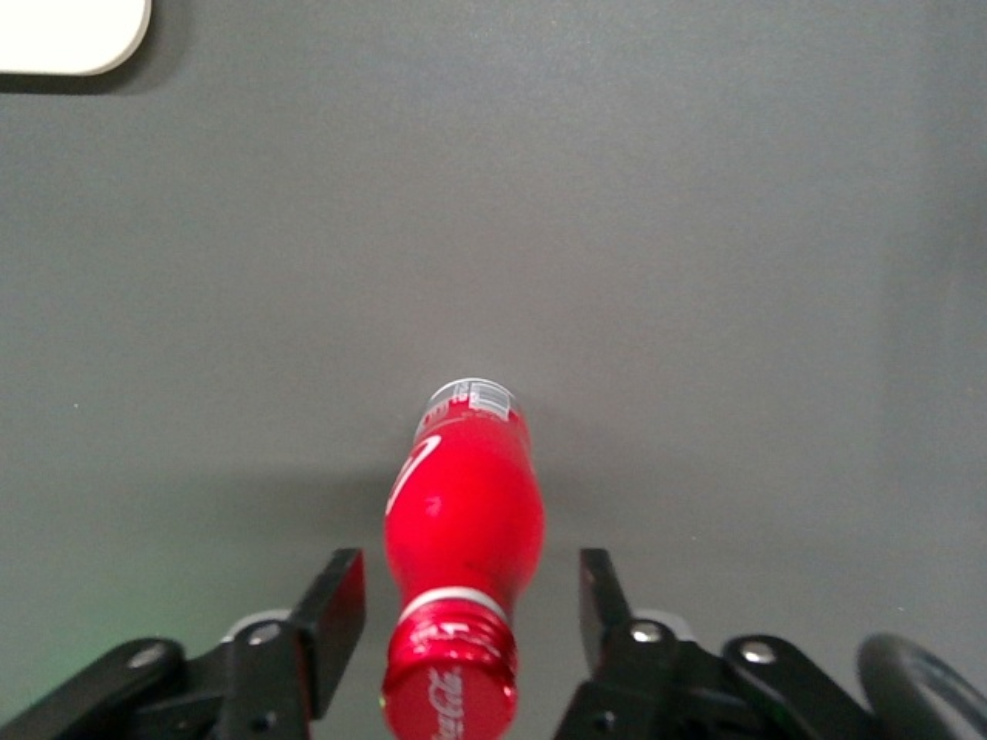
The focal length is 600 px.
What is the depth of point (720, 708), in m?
0.09
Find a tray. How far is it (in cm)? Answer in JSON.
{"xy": [64, 33], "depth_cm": 24.7}
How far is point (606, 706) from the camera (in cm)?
7.8
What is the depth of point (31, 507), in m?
0.29
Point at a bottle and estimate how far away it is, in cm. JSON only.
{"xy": [463, 501], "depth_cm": 15.8}
